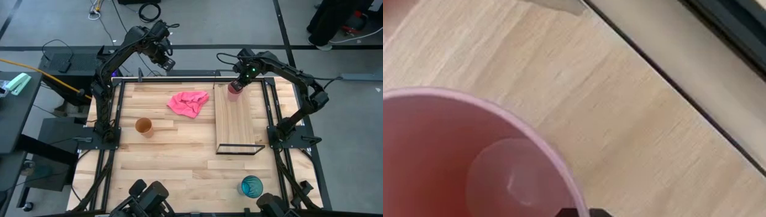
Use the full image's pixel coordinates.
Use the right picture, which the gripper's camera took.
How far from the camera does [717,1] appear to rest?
222 mm

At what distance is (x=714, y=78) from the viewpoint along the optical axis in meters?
0.24

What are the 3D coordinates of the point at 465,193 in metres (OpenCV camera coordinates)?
(-0.051, 0.040, 0.182)

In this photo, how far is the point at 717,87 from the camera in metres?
0.24

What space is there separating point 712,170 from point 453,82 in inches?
5.26

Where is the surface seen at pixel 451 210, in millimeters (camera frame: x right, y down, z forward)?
(-54, 44, 167)

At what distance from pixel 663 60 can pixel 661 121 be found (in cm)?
5.6

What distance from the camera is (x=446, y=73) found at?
0.20 metres

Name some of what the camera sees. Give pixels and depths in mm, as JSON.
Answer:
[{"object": "pink cup", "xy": [425, 208], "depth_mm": 150}]

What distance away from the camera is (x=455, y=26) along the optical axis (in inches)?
7.88

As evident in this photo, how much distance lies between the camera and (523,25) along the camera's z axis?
0.20 metres

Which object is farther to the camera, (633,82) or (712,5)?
(712,5)

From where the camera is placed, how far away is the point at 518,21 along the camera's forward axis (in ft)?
0.65

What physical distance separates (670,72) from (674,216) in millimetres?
86

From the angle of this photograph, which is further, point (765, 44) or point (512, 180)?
point (765, 44)

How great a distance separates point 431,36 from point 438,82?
23 millimetres

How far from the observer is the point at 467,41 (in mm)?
200
